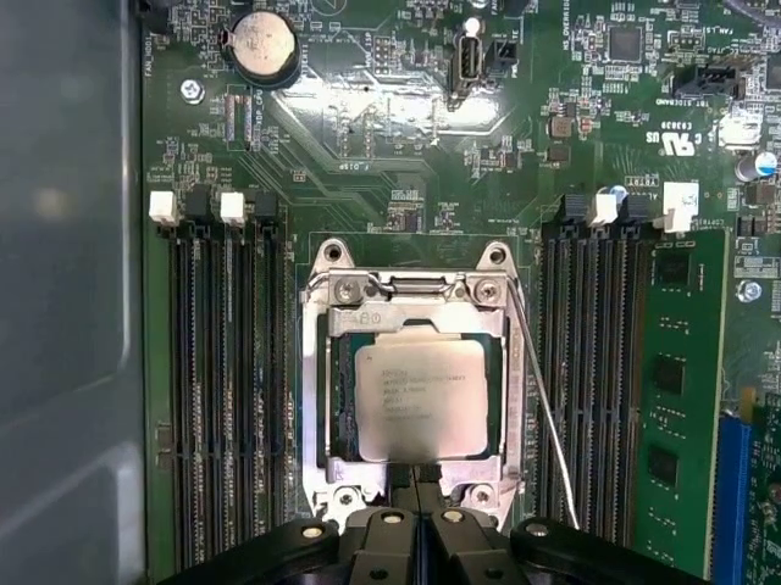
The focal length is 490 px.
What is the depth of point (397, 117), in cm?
16.2
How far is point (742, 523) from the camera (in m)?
0.166
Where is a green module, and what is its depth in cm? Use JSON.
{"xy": [673, 402], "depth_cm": 15.2}
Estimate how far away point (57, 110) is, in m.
0.117
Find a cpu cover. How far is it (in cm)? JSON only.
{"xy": [415, 310], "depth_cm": 15.8}
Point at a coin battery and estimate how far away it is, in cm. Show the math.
Location: (265, 45)
Edge pixels: (239, 73), (292, 26)
Size in the image = √((292 - 239)² + (73 - 26)²) = 71 px
True size ≈ 2.2 cm
Depth = focal length · true size / size in the image = 490 · 2.2 / 71 = 15.2 cm
